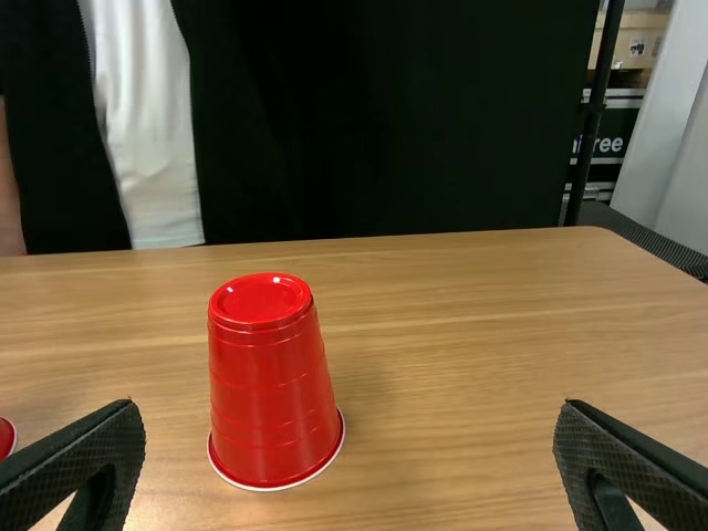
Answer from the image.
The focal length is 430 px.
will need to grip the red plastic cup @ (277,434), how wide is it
7.4 cm or so.
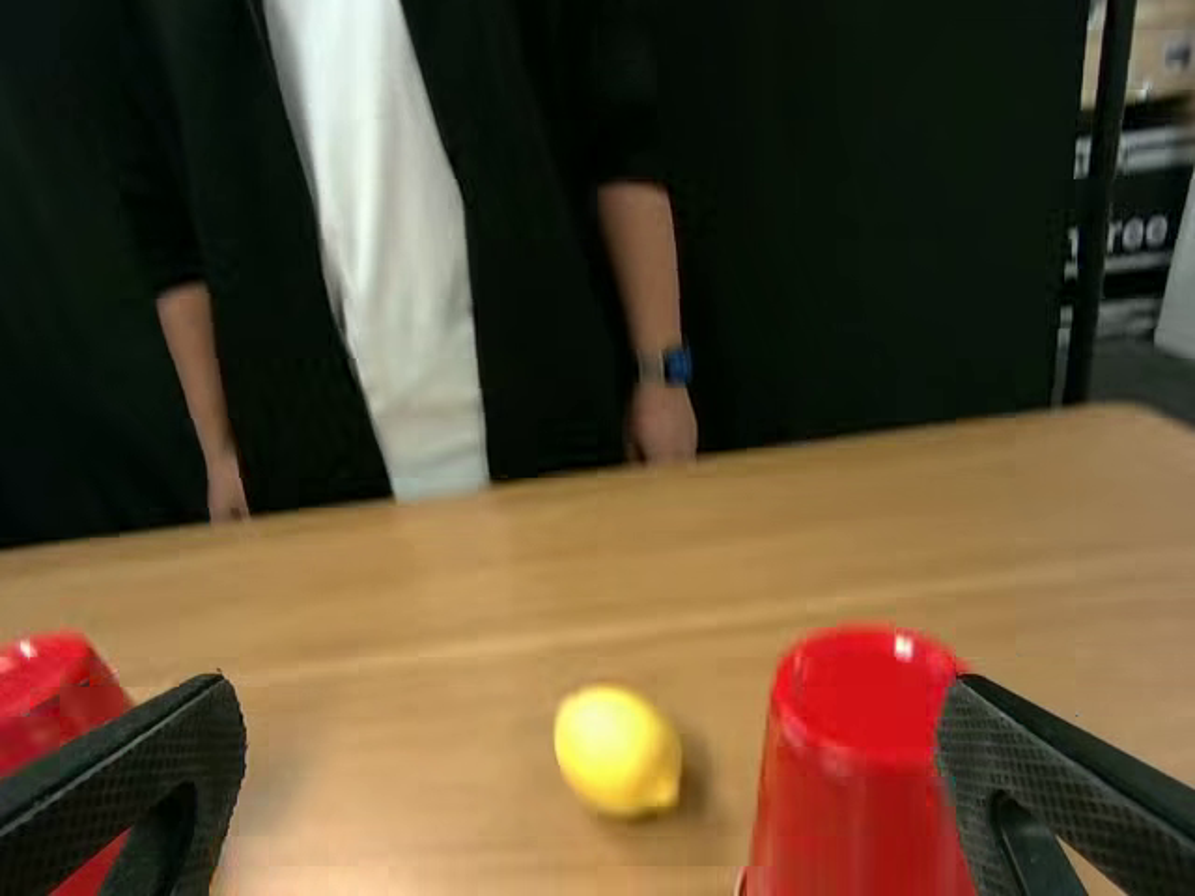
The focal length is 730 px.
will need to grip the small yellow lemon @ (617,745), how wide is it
5.6 cm or so.
